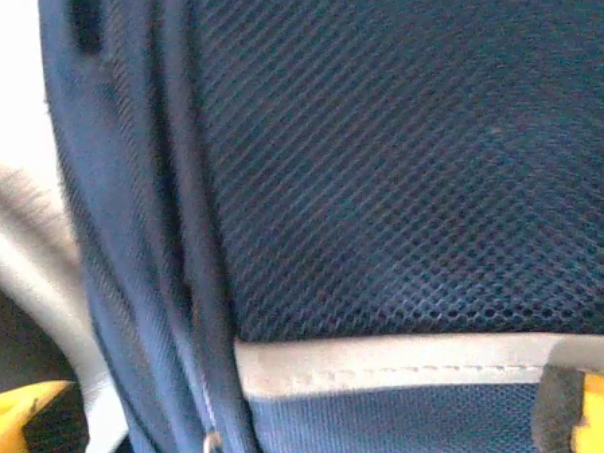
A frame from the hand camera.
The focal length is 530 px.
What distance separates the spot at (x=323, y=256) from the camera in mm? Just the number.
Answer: 94
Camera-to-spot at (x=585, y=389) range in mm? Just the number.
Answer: 82
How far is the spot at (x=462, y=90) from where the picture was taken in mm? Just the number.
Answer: 84
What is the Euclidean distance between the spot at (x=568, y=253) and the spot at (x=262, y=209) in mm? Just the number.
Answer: 52
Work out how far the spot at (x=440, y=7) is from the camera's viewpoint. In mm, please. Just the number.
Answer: 82
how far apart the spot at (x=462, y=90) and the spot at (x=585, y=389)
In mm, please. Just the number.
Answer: 51
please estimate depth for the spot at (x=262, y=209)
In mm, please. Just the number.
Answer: 94
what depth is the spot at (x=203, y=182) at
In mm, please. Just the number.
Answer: 95
